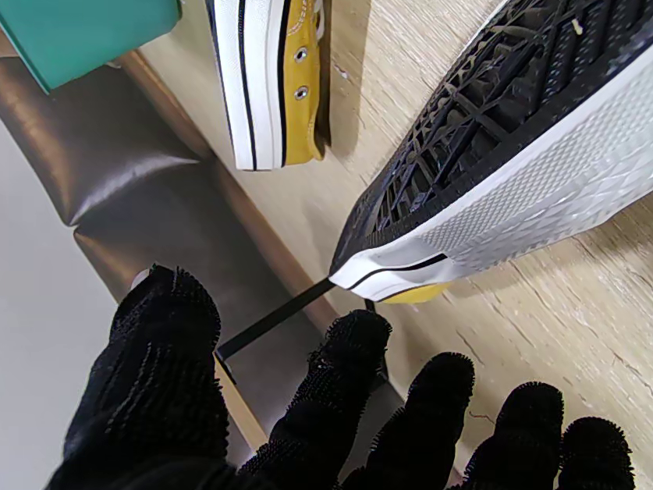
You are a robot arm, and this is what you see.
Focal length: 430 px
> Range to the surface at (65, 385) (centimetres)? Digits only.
49.8
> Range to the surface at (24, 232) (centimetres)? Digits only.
56.2
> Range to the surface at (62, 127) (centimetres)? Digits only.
62.2
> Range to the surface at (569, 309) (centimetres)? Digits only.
19.4
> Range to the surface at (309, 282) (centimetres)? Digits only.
56.2
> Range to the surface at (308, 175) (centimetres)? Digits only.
38.4
